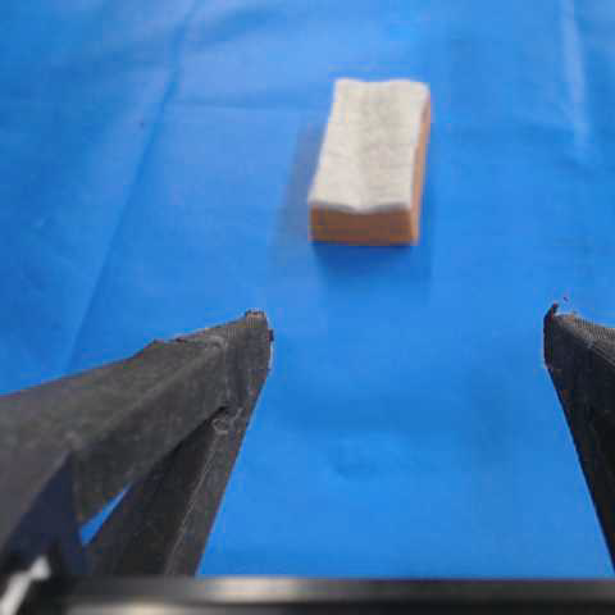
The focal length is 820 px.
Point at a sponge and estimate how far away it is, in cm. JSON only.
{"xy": [365, 191], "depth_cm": 42.2}
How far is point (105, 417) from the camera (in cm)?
10.2
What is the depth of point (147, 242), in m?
0.440
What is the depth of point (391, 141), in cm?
44.6
